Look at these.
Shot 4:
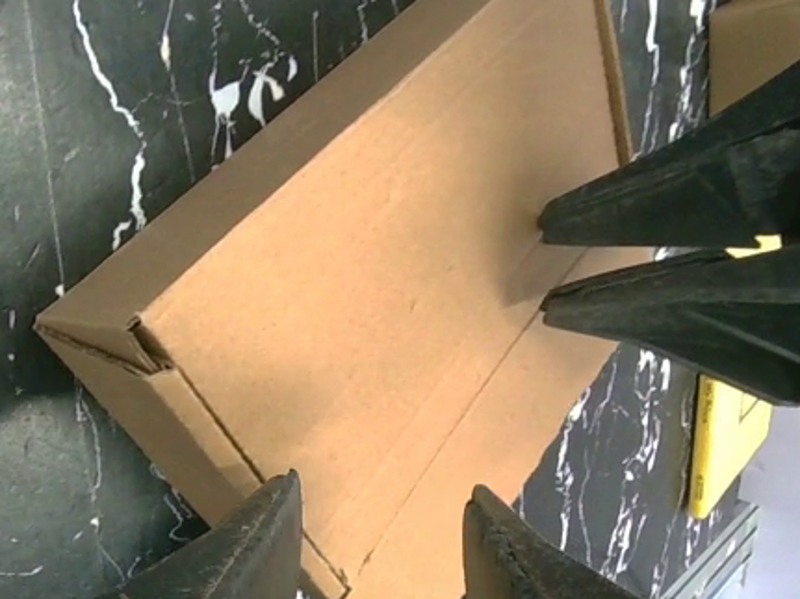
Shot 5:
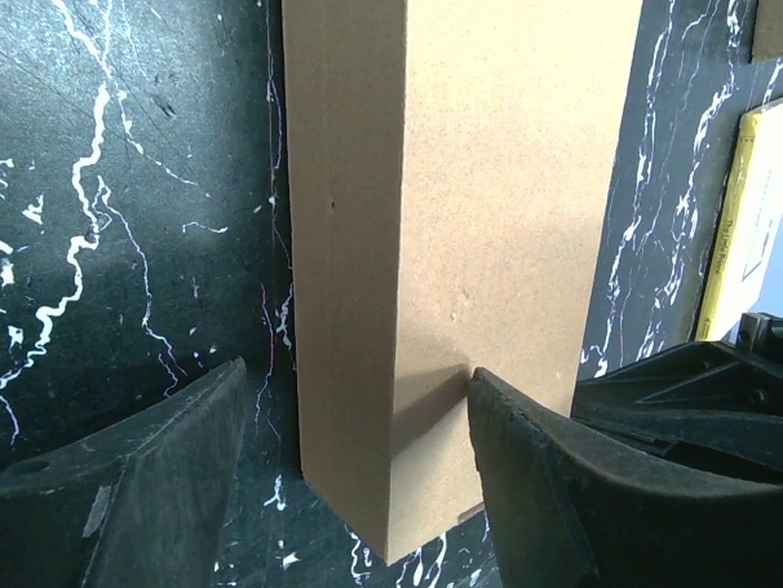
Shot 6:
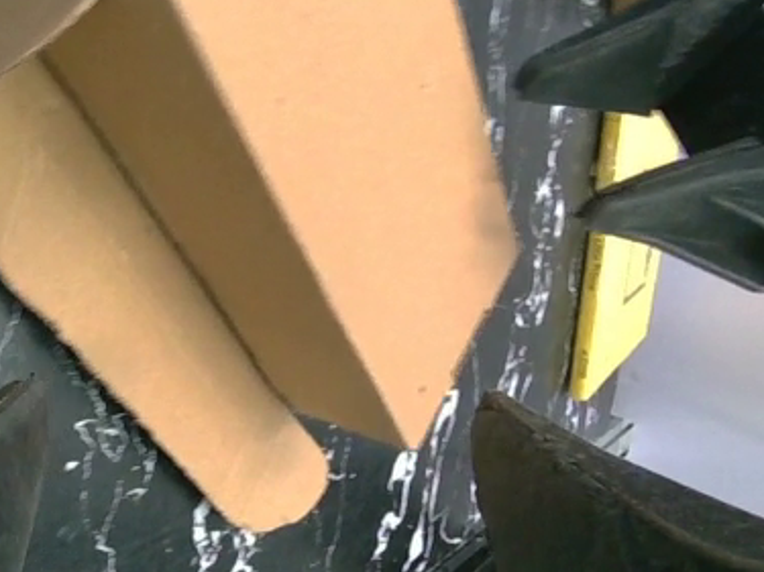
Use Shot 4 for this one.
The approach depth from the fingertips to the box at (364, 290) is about 45 mm.
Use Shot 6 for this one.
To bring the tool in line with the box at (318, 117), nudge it right.
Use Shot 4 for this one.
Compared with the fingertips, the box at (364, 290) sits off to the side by 4 mm to the left.
